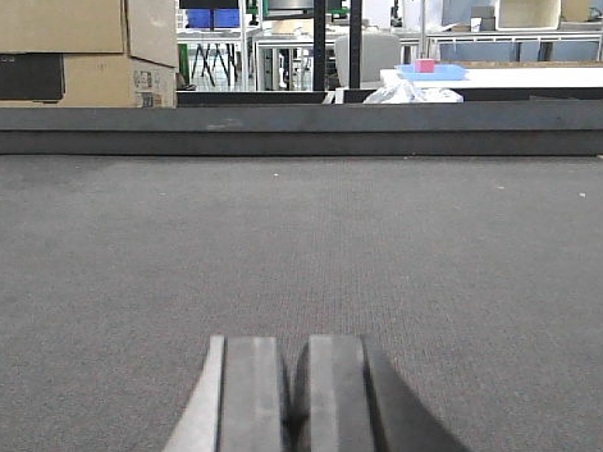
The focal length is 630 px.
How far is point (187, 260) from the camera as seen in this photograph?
23.35 inches

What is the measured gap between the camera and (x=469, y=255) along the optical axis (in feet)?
1.949

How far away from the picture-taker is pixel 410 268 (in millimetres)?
568

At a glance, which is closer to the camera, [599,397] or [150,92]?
[599,397]

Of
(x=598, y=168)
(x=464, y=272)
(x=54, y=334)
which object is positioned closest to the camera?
(x=54, y=334)

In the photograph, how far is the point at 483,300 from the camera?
1.658 feet

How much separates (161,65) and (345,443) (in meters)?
1.105

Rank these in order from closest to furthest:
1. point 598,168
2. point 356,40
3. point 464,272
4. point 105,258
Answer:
point 464,272, point 105,258, point 598,168, point 356,40

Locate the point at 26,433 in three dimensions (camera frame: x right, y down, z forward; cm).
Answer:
(-15.2, 11.5, 35.5)

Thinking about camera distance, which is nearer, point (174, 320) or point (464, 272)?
point (174, 320)

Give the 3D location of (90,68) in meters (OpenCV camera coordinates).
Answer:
(-0.329, -0.246, 0.985)

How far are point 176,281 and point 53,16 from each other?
619 mm

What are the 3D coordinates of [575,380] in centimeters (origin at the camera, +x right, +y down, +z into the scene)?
(16.7, 9.5, 39.7)

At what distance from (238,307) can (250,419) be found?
414 mm

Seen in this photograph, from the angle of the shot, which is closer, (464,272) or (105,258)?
(464,272)

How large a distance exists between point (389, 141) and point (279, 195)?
0.823 ft

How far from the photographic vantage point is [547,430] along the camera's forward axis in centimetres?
35.2

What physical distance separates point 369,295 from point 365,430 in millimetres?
430

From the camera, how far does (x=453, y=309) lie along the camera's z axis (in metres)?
0.492

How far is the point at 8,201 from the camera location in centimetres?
77.9

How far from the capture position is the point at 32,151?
39.91 inches

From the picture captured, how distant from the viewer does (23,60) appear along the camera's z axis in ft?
3.247

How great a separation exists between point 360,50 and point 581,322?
5.022ft
